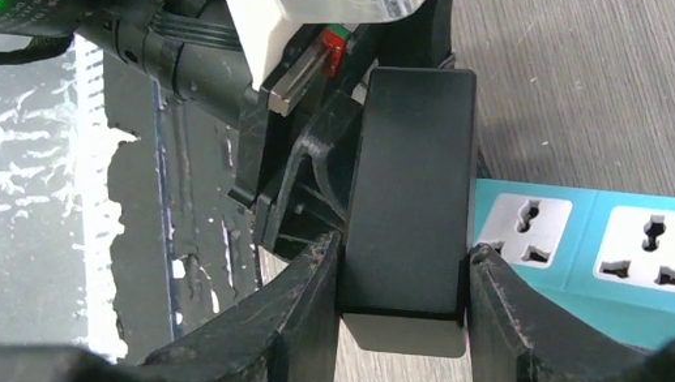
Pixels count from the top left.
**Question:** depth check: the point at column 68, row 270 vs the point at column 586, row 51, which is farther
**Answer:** the point at column 68, row 270

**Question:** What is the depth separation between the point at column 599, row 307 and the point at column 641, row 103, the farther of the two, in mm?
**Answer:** ~76 mm

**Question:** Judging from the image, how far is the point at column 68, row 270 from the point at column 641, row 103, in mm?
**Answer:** ~364 mm

